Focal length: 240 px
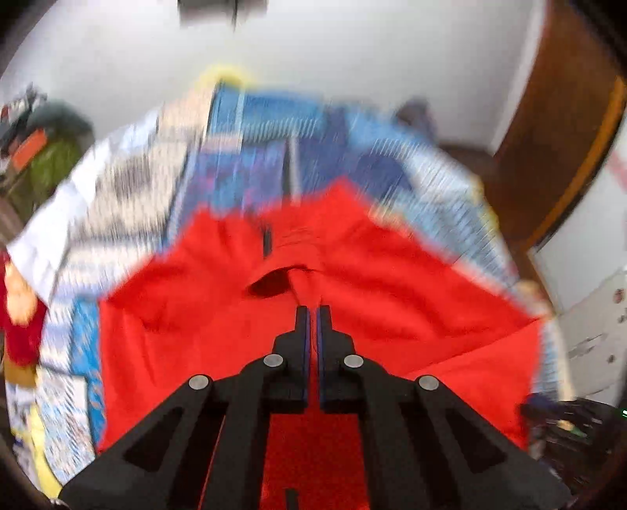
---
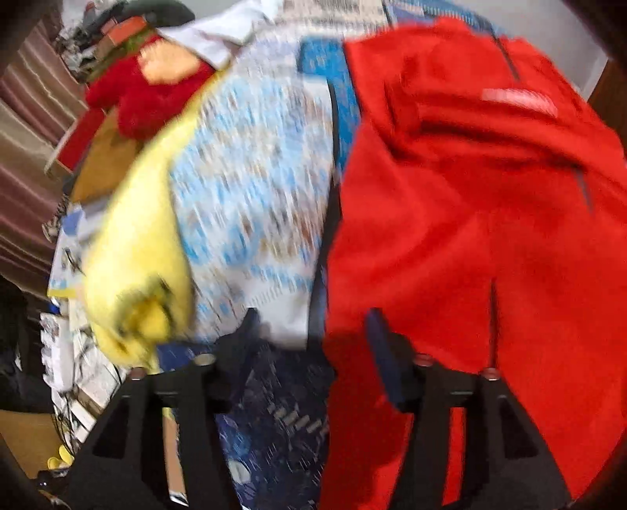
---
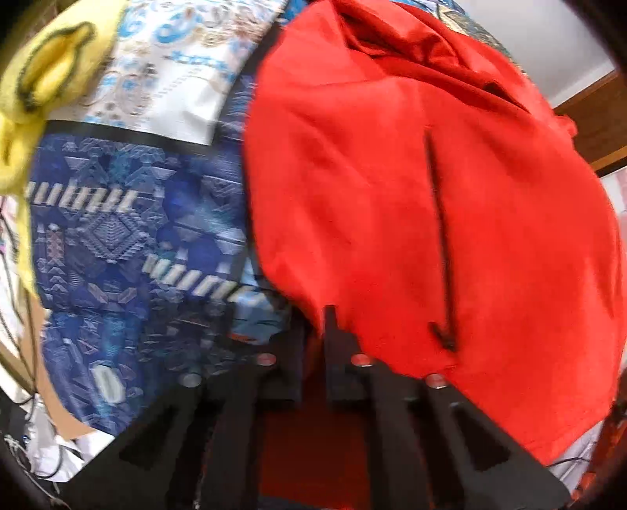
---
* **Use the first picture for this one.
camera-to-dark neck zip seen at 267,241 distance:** 253 millimetres.
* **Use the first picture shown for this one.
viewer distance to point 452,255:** 297 millimetres.
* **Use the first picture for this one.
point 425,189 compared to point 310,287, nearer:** Point 310,287.
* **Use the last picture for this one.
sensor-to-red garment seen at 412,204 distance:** 121 millimetres.
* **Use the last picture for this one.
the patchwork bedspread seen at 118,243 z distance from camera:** 101 millimetres.
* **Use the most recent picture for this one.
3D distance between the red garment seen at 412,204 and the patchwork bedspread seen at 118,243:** 164 millimetres.
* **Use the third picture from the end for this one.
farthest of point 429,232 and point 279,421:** Point 429,232.
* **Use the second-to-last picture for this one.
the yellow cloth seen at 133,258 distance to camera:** 107 millimetres.
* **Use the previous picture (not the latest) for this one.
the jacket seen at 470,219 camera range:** 157 millimetres.
